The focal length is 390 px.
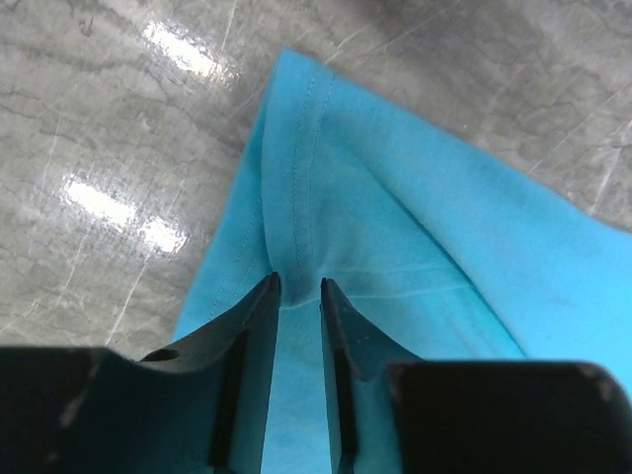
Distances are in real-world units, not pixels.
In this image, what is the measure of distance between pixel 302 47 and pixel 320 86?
14 millimetres

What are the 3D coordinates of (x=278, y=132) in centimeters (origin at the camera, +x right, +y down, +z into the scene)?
(-1.3, -3.9, 14.0)

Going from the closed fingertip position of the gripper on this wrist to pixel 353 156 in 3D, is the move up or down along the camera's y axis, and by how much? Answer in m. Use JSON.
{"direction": "up", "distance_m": 0.049}

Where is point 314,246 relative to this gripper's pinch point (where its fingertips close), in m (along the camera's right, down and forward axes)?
(0.006, -0.015, 0.005)

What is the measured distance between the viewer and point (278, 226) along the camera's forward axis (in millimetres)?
149

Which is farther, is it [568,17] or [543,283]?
[543,283]

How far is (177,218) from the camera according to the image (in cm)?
14.6

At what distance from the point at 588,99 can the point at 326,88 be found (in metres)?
0.112

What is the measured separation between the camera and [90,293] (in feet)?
0.489

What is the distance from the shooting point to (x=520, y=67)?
15.1 centimetres

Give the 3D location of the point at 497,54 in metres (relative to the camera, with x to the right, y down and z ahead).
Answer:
(0.070, -0.071, 0.147)

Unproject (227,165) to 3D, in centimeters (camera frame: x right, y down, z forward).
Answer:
(-3.2, -2.7, 14.3)

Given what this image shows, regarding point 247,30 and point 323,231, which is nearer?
point 247,30

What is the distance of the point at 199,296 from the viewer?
157mm

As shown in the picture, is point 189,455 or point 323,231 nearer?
point 189,455

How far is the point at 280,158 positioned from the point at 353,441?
102 mm

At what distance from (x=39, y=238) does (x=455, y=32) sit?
172 millimetres

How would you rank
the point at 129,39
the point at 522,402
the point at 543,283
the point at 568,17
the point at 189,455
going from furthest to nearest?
the point at 543,283
the point at 568,17
the point at 129,39
the point at 189,455
the point at 522,402

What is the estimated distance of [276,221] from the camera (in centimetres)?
14.9

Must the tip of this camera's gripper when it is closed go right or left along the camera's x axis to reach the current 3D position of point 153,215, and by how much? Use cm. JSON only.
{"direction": "left", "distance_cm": 5.4}

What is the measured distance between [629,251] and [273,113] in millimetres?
177

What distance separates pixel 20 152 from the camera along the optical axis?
0.130 metres

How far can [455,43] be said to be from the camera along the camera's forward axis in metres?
0.144

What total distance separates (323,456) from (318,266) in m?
0.104

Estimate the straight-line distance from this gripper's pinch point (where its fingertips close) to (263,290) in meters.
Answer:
0.024

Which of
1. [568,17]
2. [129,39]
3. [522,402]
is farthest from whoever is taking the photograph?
[568,17]

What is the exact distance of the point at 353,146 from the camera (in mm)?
145
